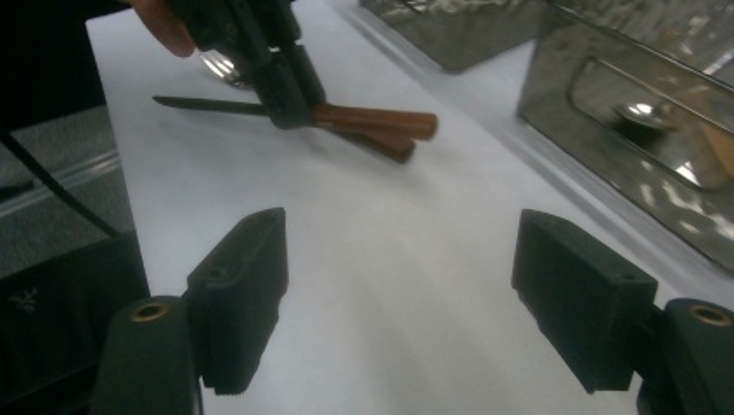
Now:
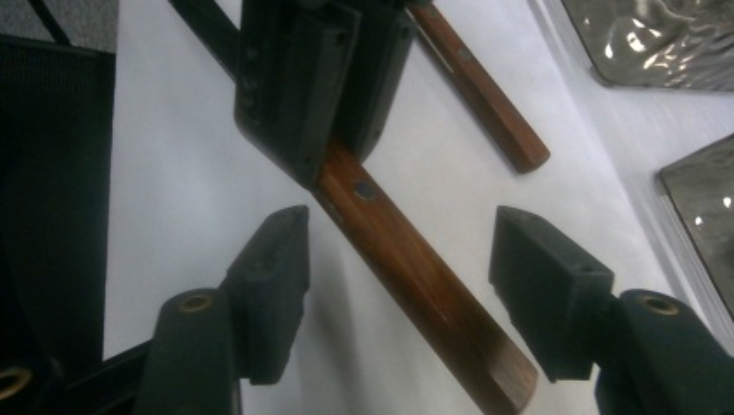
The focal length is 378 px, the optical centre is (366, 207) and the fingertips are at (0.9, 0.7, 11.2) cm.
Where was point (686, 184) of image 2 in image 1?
[537, 106]
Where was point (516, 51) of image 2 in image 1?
[382, 87]
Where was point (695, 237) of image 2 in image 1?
[560, 143]
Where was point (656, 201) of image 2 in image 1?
[522, 130]
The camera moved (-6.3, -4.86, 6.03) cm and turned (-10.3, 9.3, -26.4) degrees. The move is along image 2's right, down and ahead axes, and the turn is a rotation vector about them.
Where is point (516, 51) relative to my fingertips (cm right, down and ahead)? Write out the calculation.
In image 1: (382, 87)
Lens distortion: small
Corrected for the turn = (382, 87) rotated by (10.3, -9.3, 26.4) degrees = (393, 17)
Disparity in x = 393 - 516 = -123 px
Pixels from centre = 393 - 366 = 27 px
Depth = (focal length × move right - pixels from centre × move ahead) / disparity = (378 × (-6.3) - 27 × 6.03) / (-123) = (-2381.4 - 162.81) / (-123) = -2544.21 / (-123) = 20.7 cm
Right of the camera ≈ 8.3 cm
Down from the camera ≈ -8.7 cm
Offset = (right, down, depth) - fingertips = (8.3, -8.7, 20.7) - (0.9, 0.7, 11.2) = (7.4, -9.4, 9.5) cm
Between the fingers? no
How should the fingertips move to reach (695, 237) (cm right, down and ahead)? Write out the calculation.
In image 1: (560, 143)
Lens distortion: small
Corrected for the turn = (560, 143) rotated by (10.3, -9.3, 26.4) degrees = (516, 157)
Disparity in x = 516 - 695 = -179 px
Pixels from centre = 516 - 366 = 150 px
Depth = (focal length × move right - pixels from centre × move ahead) / disparity = (378 × (-6.3) - 150 × 6.03) / (-179) = (-2381.4 - 904.5) / (-179) = -3285.9 / (-179) = 18.4 cm
Right of the camera ≈ 16.2 cm
Down from the camera ≈ 1.5 cm
Offset = (right, down, depth) - fingertips = (16.2, 1.5, 18.4) - (0.9, 0.7, 11.2) = (15.3, 0.8, 7.2) cm
Between the fingers? no
